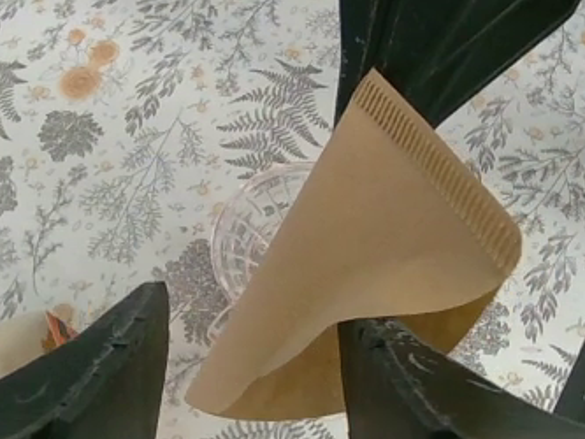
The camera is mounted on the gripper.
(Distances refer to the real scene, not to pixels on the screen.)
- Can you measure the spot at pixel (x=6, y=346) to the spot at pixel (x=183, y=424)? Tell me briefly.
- roughly 0.165m
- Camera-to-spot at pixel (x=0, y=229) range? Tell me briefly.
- The depth is 0.612m.
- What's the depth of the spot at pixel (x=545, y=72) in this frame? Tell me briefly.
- Approximately 0.680m.
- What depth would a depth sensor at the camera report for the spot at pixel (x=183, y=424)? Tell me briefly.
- 0.547m, roughly.
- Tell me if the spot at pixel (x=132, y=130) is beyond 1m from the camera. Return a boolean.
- False
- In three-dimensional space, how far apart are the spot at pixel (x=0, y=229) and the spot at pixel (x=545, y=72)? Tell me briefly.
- It comes to 0.541m.
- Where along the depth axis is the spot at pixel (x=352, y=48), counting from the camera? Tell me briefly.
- Approximately 0.160m.
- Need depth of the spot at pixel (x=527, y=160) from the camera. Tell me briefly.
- 0.642m from the camera.
